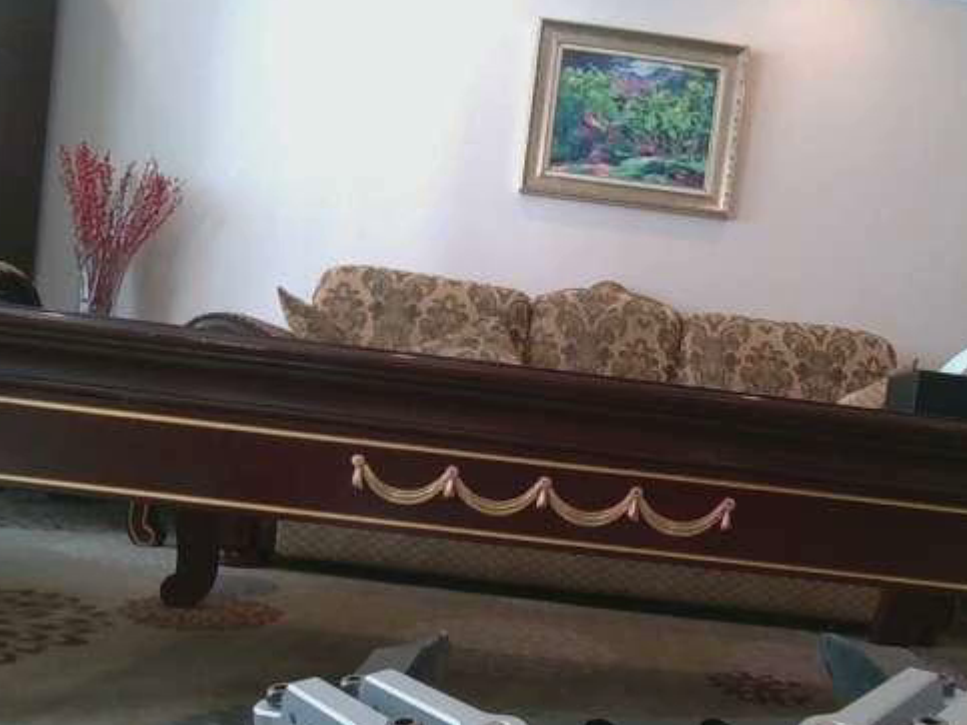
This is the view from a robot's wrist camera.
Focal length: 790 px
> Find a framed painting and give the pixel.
x=633, y=119
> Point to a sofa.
x=571, y=335
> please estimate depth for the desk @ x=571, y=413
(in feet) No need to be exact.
3 ft.
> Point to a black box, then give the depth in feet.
x=943, y=391, 4 ft
